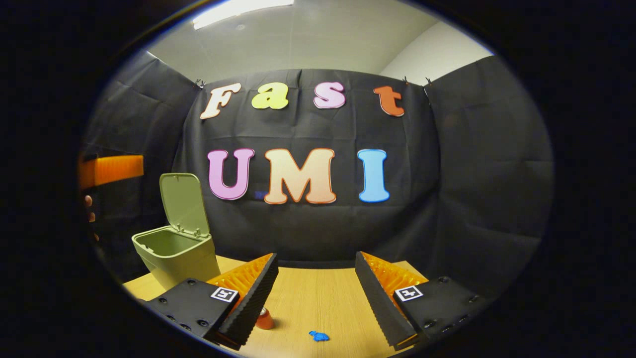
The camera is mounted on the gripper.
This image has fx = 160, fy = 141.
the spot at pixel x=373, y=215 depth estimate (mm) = 794
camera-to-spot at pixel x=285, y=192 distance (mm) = 789
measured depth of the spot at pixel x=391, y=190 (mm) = 798
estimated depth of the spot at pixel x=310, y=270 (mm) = 628
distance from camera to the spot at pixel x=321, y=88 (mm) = 799
